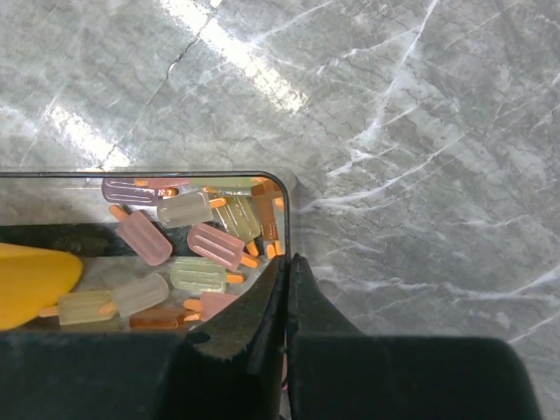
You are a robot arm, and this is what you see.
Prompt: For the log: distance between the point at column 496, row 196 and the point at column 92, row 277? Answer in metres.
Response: 0.201 m

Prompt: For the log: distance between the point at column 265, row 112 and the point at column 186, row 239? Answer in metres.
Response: 0.072 m

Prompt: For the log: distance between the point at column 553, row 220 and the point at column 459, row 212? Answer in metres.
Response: 0.043 m

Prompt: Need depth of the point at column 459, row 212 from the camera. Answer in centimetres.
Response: 18.0 cm

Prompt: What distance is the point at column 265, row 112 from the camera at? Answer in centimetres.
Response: 18.5 cm

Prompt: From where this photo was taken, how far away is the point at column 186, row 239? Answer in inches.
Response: 7.6 in

